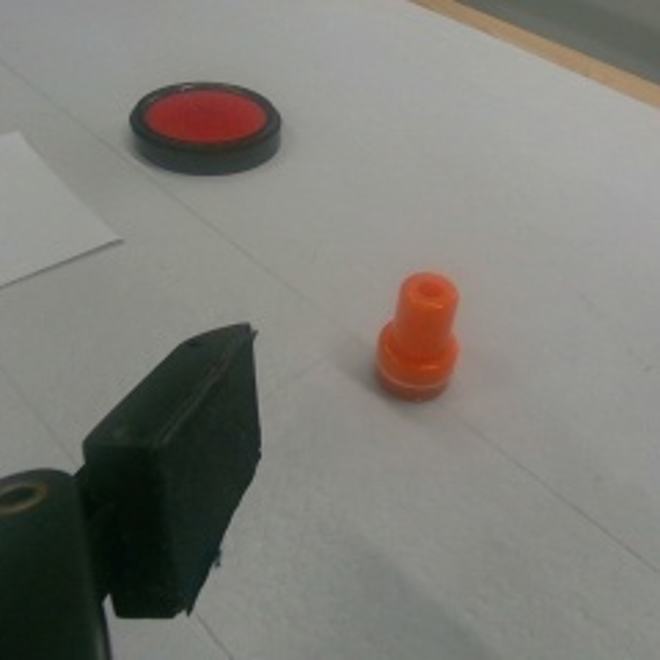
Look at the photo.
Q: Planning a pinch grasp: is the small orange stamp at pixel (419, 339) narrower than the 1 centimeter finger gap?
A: no
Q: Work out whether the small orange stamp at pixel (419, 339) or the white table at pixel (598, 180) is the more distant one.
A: the white table
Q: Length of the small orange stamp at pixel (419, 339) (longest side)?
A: 4.1 centimeters
